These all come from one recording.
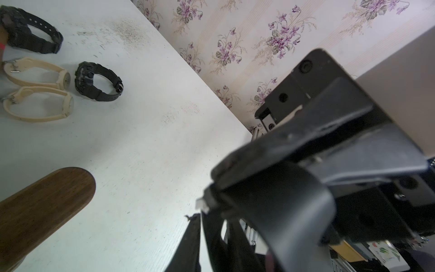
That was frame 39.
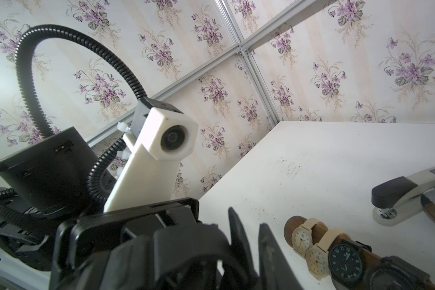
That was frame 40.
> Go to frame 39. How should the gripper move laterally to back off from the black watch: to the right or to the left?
Right
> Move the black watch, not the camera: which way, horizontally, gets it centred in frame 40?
Left
